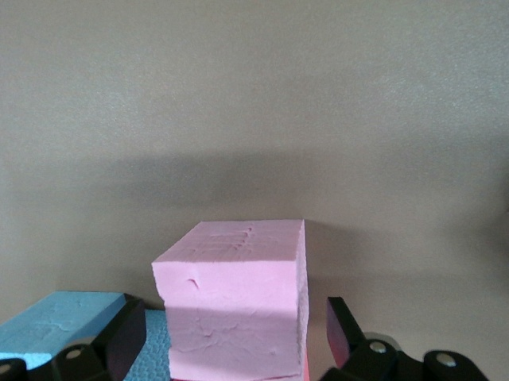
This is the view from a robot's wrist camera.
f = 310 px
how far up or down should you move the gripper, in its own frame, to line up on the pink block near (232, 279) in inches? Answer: up 1.1
